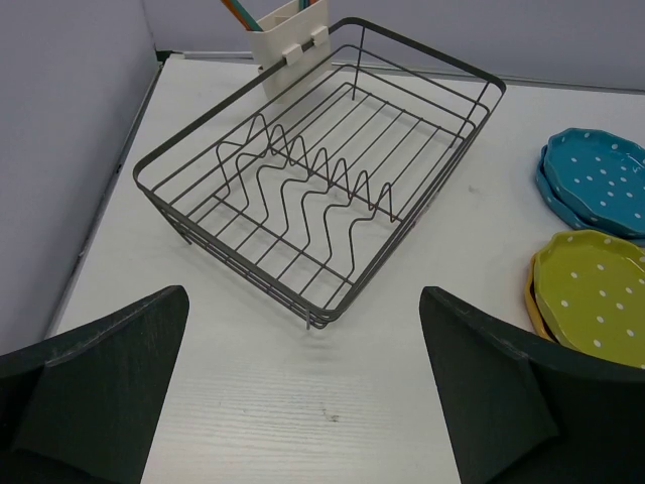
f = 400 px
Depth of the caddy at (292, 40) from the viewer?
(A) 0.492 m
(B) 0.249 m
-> A
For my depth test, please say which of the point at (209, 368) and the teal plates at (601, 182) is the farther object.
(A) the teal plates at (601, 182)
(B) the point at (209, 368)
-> A
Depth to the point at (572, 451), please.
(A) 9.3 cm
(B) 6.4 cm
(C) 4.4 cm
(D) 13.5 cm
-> B
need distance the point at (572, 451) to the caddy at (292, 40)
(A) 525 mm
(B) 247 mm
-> A
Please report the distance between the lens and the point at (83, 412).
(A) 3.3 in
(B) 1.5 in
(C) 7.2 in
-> A
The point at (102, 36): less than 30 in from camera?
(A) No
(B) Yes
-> B
